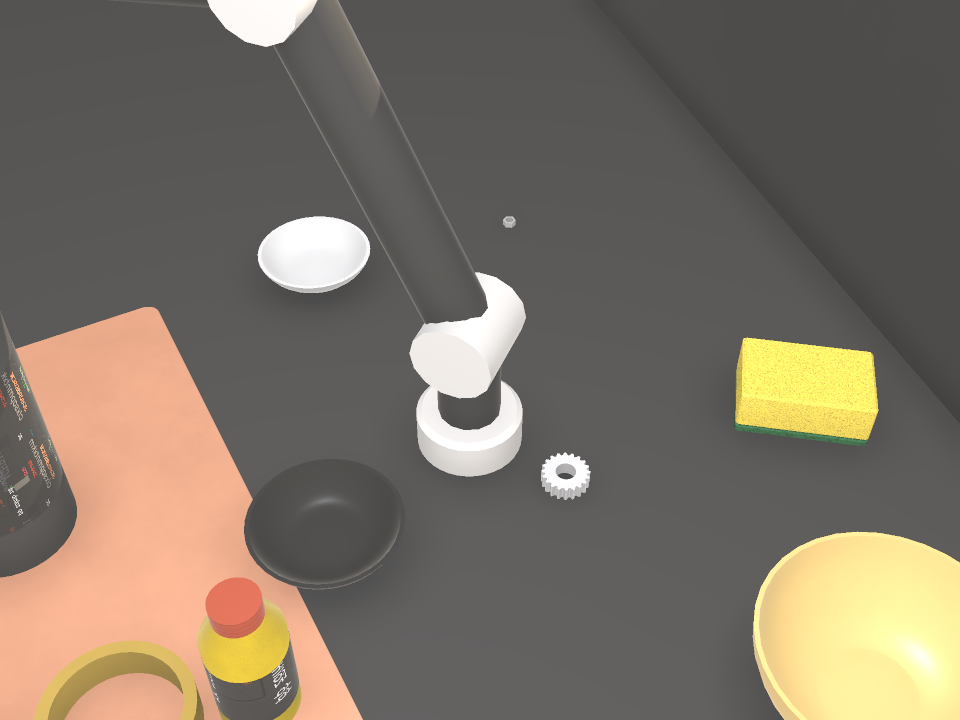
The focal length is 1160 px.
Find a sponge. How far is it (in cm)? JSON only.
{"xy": [805, 391], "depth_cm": 81.8}
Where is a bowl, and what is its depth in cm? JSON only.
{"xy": [324, 523], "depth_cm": 77.9}
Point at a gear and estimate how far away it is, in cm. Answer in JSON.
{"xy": [561, 484], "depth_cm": 79.5}
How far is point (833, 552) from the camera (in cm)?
71.0
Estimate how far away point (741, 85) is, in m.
1.03
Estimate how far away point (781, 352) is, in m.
0.85
